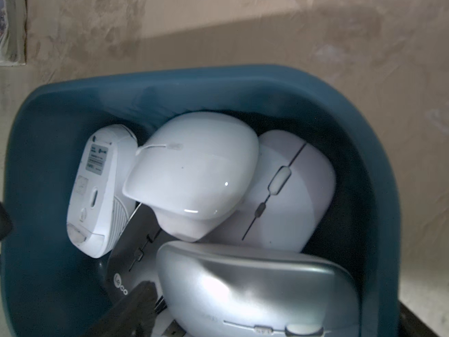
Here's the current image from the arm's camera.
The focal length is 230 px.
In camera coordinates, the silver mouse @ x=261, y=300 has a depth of 96 mm.
